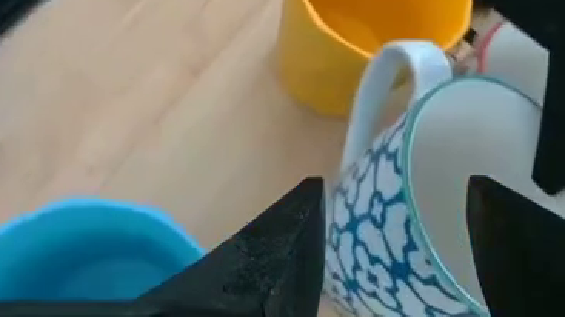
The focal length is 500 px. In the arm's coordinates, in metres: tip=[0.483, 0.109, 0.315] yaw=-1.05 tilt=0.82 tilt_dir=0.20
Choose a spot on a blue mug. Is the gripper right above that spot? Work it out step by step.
Blue mug: pixel (93, 250)
Spot straight below the gripper: (237, 288)
Offset right in the picture: about -0.079 m
Offset up in the picture: about 0.001 m
Picture right, in the arm's axes = (cos(yaw), sin(yaw)) = (cos(-1.05), sin(-1.05)) = (0.498, -0.867)
Picture up, in the arm's axes = (-sin(yaw), cos(yaw)) = (0.867, 0.498)
Move = offset right * picture right + offset up * picture up = -0.079 * (0.498, -0.867) + 0.001 * (0.867, 0.498) = (-0.038, 0.069) m
New position = tip + move = (0.483, 0.109) + (-0.038, 0.069) = (0.445, 0.178) m
Distance to move = sqrt((-0.038)^2 + 0.069^2) = 0.079 m
Lined up (within 0.02 m)? 0.079 >= 0.02, so no
